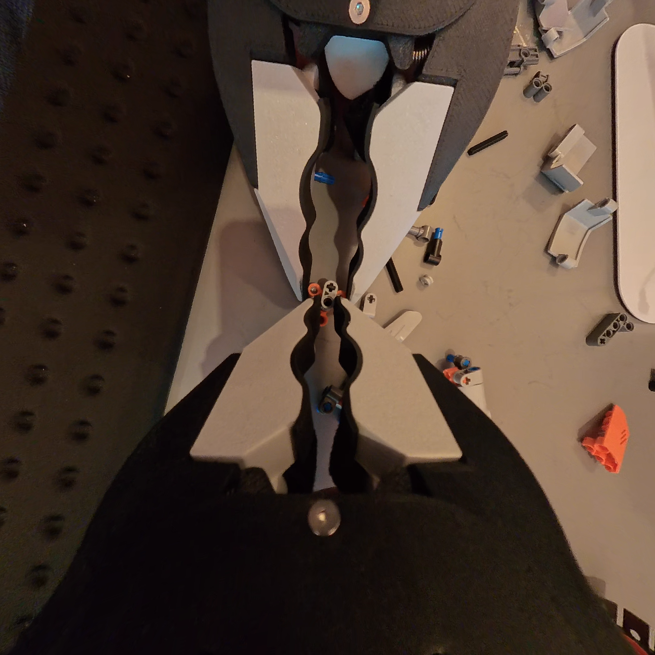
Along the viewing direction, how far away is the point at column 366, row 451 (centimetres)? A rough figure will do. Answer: 7
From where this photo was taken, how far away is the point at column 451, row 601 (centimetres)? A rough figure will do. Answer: 4
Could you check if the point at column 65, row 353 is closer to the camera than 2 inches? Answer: No
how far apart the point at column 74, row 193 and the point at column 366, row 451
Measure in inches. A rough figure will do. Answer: 7
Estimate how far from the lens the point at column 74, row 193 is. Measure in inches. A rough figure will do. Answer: 5
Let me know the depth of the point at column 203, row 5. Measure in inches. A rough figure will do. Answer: 6
